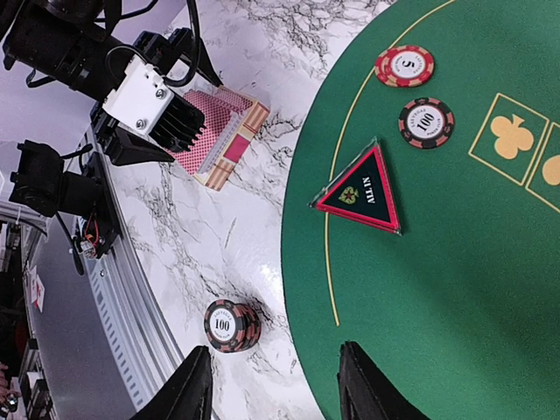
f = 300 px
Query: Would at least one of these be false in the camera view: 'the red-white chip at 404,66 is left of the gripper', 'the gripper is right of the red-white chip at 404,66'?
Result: yes
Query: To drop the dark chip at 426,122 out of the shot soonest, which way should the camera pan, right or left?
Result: left
